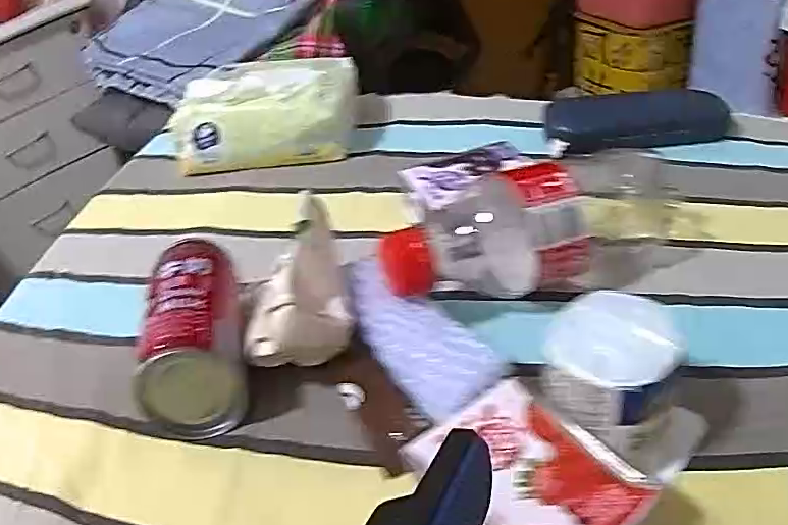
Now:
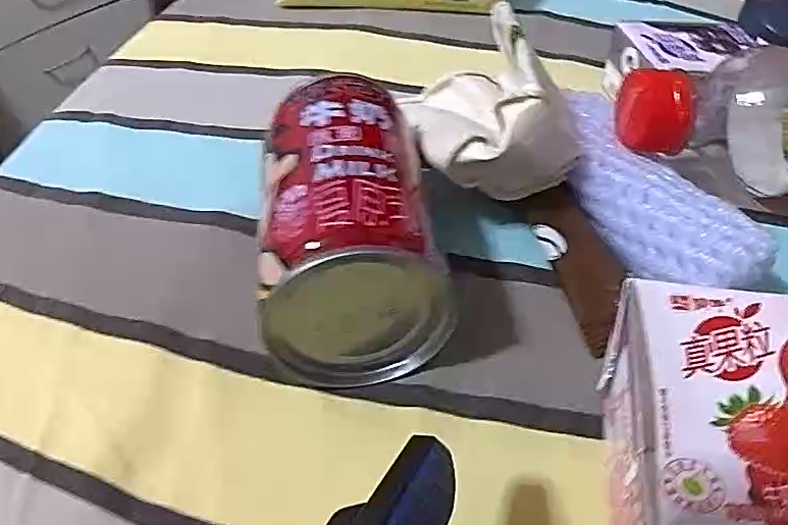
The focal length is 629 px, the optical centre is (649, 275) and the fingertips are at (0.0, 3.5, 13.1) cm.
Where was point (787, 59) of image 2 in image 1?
[492, 175]
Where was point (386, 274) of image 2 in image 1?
[196, 364]
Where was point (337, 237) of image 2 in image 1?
[167, 343]
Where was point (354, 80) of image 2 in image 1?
[194, 242]
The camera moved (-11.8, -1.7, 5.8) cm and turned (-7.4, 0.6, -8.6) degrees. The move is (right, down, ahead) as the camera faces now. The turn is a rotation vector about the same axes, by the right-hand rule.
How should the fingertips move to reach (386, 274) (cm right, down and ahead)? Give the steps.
In image 1: (196, 364)
Lens distortion: too large to triangulate
Estimated depth ≈ 13.4 cm
Right of the camera ≈ -6.0 cm
Down from the camera ≈ 0.0 cm
Offset = (right, down, depth) − fingertips = (-6.0, 0.0, 13.4) − (0.0, 3.5, 13.1) = (-6.0, -3.5, 0.3) cm
Between the fingers? no
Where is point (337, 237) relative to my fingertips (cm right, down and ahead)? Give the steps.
In image 1: (167, 343)
Lens distortion: too large to triangulate
Estimated depth ≈ 12.6 cm
Right of the camera ≈ -6.9 cm
Down from the camera ≈ -0.8 cm
Offset = (right, down, depth) − fingertips = (-6.9, -0.8, 12.6) − (0.0, 3.5, 13.1) = (-6.9, -4.3, -0.5) cm
Between the fingers? no
